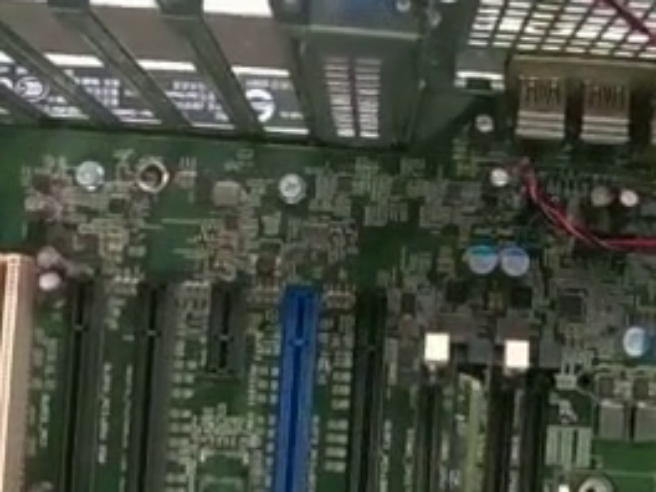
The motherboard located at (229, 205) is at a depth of 11 in.
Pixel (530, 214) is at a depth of 11 in.
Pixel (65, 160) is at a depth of 11 in.
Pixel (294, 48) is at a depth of 8 in.
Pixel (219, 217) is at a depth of 11 in.
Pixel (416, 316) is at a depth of 11 in.
